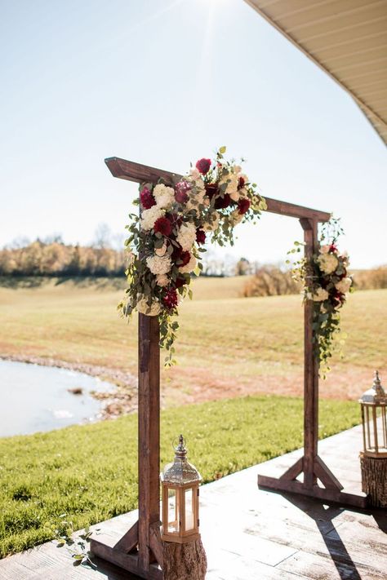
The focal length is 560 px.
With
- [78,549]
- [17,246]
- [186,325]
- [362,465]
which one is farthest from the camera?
[17,246]

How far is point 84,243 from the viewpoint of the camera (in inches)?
1124

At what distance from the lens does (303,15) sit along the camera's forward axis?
2916 millimetres

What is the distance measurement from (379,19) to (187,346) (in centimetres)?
1490

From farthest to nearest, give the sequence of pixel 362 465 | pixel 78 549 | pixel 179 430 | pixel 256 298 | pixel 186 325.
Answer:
pixel 256 298
pixel 186 325
pixel 179 430
pixel 362 465
pixel 78 549

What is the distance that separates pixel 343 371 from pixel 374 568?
36.3ft

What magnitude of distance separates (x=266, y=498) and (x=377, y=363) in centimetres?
1078

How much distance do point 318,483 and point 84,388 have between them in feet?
27.7

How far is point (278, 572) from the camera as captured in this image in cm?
291

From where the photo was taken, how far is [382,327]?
54.7 feet

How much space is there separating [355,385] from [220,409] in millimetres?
5290

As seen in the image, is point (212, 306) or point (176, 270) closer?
point (176, 270)

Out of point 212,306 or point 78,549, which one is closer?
point 78,549

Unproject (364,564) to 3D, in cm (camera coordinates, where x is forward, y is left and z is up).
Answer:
(302, -92, -148)

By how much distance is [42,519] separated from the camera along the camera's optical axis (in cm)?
366

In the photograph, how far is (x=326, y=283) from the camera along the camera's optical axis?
4.30 m

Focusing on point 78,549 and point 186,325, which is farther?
point 186,325

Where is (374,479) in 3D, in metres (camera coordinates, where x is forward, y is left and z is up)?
(3.91, -1.26, -1.32)

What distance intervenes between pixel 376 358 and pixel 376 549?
1181cm

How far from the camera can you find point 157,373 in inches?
117

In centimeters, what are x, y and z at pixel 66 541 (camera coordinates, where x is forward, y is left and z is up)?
(330, 75, -148)

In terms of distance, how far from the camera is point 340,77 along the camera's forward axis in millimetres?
3736

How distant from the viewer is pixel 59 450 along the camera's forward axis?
604cm
